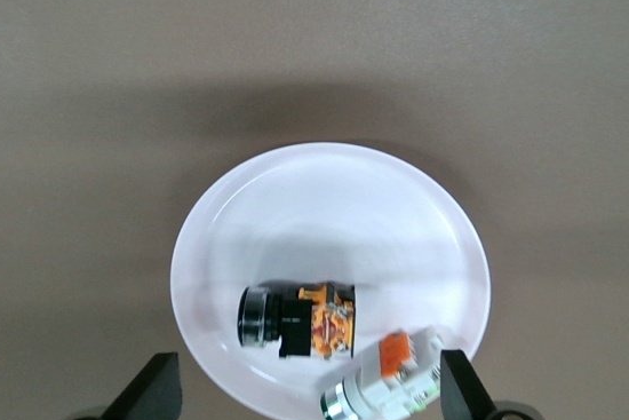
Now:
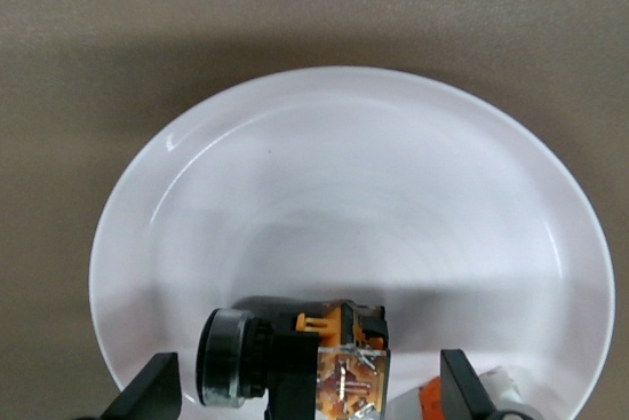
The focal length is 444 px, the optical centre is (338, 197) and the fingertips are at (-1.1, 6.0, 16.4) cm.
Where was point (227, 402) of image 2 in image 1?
[256, 343]
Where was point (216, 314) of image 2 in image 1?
[248, 290]
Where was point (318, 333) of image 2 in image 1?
[312, 300]
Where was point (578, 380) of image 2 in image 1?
[475, 330]
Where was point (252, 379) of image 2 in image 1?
[271, 328]
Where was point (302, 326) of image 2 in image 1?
[302, 296]
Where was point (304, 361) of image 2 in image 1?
[303, 317]
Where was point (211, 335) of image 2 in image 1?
[246, 302]
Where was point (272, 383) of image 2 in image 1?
[284, 331]
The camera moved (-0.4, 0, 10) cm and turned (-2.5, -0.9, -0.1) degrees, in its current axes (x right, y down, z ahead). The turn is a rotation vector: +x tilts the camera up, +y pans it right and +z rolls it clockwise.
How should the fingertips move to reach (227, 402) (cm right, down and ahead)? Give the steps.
Same point in image 1: (256, 343)
Lens distortion: small
With the camera's turn undone = (256, 343) rotated by (2.5, 0.9, 0.1) degrees = (264, 321)
Parallax in y = 321 - 402 = -81 px
Pixels from centre = 321 - 197 = 124 px
Depth = (focal length · move down - pixels from centre · move ahead) / parallax = (444 · 0 - 124 · 10) / (-81) = (0 - 1240) / (-81) = -1240 / (-81) = 15.3 cm
Right of the camera = (x - centre x) · depth / focal length = (227 - 338) · 15.3 / 444 = -3.8 cm
Down from the camera = (y - centre y) · depth / focal length = (402 - 197) · 15.3 / 444 = 7.1 cm
Offset = (right, down, depth) - fingertips = (-3.8, 7.1, 15.3) - (-1.1, 6.0, 16.4) = (-2.7, 1.1, -1.1) cm
If I closed now, would that point be between the fingertips? maybe
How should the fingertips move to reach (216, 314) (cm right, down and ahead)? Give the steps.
Same point in image 1: (248, 290)
Lens distortion: small
With the camera's turn undone = (248, 290) rotated by (2.5, 0.9, 0.1) degrees = (256, 270)
Parallax in y = 270 - 314 = -44 px
Pixels from centre = 270 - 197 = 73 px
Depth = (focal length · move down - pixels from centre · move ahead) / parallax = (444 · 0 - 73 · 10) / (-44) = (0 - 730) / (-44) = -730 / (-44) = 16.6 cm
Right of the camera = (x - centre x) · depth / focal length = (216 - 338) · 16.6 / 444 = -4.6 cm
Down from the camera = (y - centre y) · depth / focal length = (314 - 197) · 16.6 / 444 = 4.4 cm
Offset = (right, down, depth) - fingertips = (-4.6, 4.4, 16.6) - (-1.1, 6.0, 16.4) = (-3.5, -1.6, 0.2) cm
If I closed now, would that point be between the fingertips? maybe
